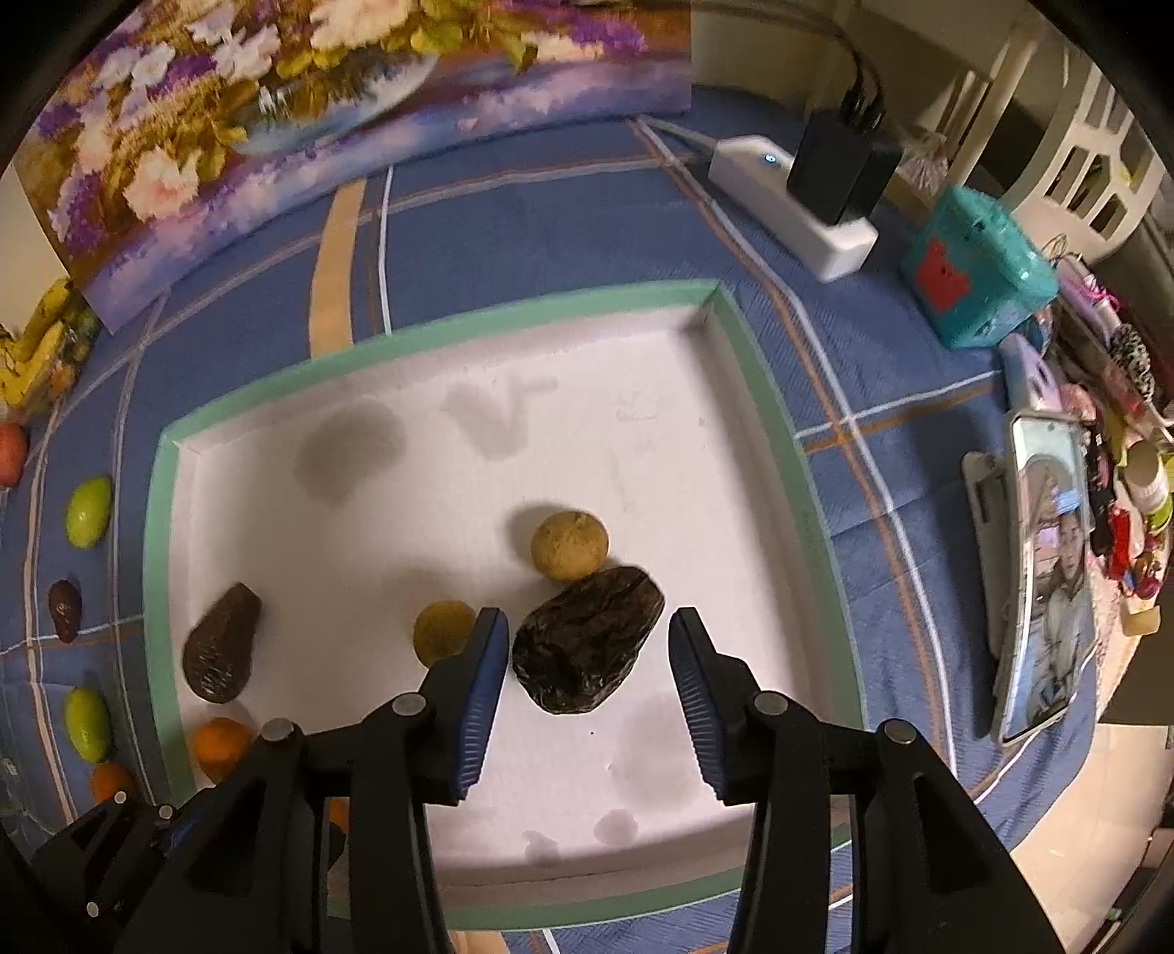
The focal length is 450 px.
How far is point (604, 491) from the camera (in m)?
0.17
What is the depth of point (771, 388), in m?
0.16
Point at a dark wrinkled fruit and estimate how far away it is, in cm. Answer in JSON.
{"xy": [577, 647], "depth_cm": 12.8}
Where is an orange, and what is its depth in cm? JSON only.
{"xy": [234, 743], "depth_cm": 12.2}
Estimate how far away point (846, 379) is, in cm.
18.8
